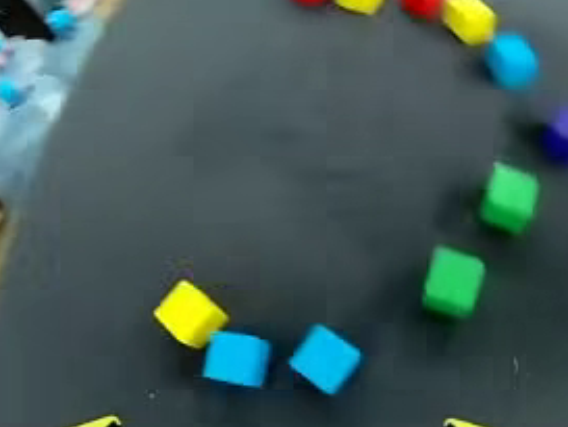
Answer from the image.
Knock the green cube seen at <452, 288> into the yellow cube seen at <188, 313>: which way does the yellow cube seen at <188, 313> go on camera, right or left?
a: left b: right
a: left
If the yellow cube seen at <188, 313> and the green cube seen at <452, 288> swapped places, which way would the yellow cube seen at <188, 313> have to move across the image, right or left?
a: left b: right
b: right
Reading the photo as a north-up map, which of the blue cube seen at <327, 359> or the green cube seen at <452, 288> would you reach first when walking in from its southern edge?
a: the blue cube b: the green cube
a: the blue cube
